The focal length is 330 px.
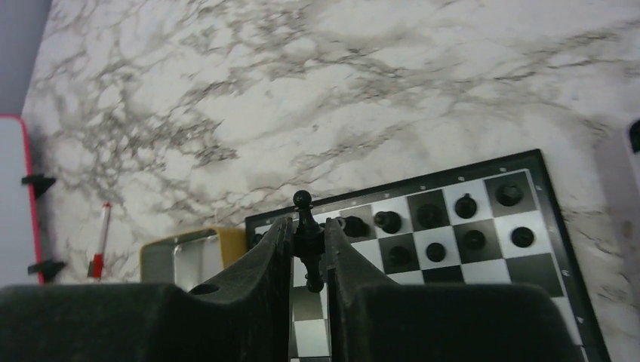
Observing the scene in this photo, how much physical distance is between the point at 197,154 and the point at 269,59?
0.15 m

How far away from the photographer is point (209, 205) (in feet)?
1.31

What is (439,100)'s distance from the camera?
1.001 ft

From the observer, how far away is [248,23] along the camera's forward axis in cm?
42.2

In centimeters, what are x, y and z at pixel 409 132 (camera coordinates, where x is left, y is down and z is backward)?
(-8.3, -4.8, -31.2)

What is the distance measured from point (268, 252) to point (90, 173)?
0.54 meters

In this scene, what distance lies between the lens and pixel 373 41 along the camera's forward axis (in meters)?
0.34

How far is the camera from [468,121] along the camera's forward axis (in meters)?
0.29

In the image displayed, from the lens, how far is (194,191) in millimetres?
412

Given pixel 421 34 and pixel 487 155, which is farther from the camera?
pixel 421 34

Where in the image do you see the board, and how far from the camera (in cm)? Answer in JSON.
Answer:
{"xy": [453, 260], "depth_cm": 26.3}

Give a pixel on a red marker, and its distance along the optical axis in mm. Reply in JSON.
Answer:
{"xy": [100, 241], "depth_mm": 464}

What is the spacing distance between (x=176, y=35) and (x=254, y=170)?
26.1 cm

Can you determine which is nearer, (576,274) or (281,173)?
(576,274)

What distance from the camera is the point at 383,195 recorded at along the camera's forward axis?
296 millimetres

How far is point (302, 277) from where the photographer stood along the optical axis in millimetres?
315

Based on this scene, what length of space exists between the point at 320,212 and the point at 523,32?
9.56 inches

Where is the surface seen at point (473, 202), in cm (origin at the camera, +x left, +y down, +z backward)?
(-12.1, 1.6, -26.1)

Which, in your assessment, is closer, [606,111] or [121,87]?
[606,111]
